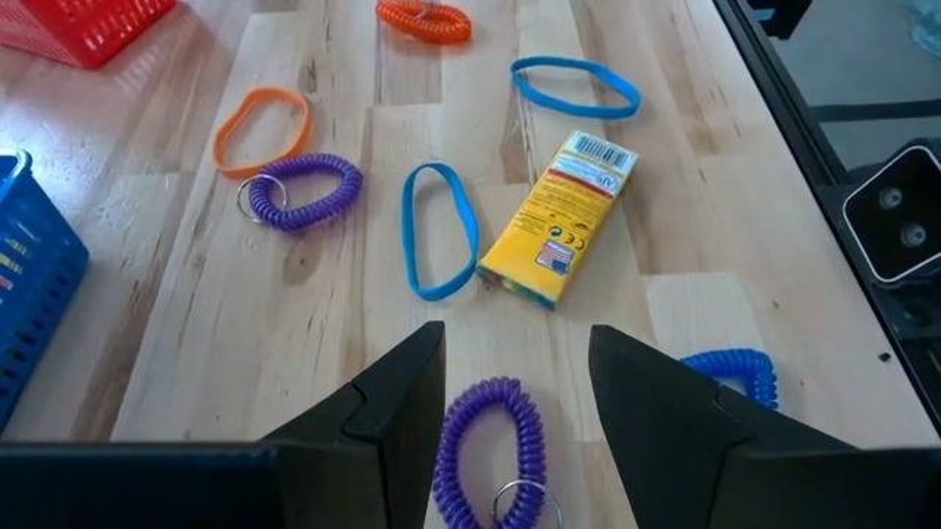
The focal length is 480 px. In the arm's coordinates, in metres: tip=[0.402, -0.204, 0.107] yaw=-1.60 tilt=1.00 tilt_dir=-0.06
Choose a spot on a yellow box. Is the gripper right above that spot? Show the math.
Yellow box: at (559, 218)
Spot straight below the gripper: (493, 456)
Gap right in the picture ≈ 0.030 m
Gap up in the picture ≈ 0.096 m
Picture right, in the arm's axes = (cos(yaw), sin(yaw)) = (cos(-1.60), sin(-1.60)) = (-0.029, -1.000)
Picture up, in the arm's axes = (-sin(yaw), cos(yaw)) = (1.000, -0.029)
Move = gap right × picture right + gap up × picture up = 0.030 × (-0.029, -1.000) + 0.096 × (1.000, -0.029) = (0.095, -0.033) m
New position = tip + move = (0.402, -0.204) + (0.095, -0.033) = (0.497, -0.237) m
Distance to move = √(0.095² + (-0.033)²) = 0.101 m
Lined up (within 0.02 m)? 0.101 ≥ 0.02, so no
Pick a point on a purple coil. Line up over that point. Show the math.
Purple coil: at (493, 440)
Spot straight below the gripper: (493, 456)
Gap right in the picture ≈ 0.000 m
Gap up in the picture ≈ 0.006 m
Picture right, in the arm's axes = (cos(yaw), sin(yaw)) = (cos(-1.60), sin(-1.60)) = (-0.029, -1.000)
Picture up, in the arm's axes = (-sin(yaw), cos(yaw)) = (1.000, -0.029)
Move = gap right × picture right + gap up × picture up = 0.000 × (-0.029, -1.000) + 0.006 × (1.000, -0.029) = (0.006, 0.000) m
New position = tip + move = (0.402, -0.204) + (0.006, 0.000) = (0.408, -0.204) m
Distance to move = √(0.006² + 0.000²) = 0.006 m
Lined up already (within 0.02 m)? 0.006 < 0.02, so yes
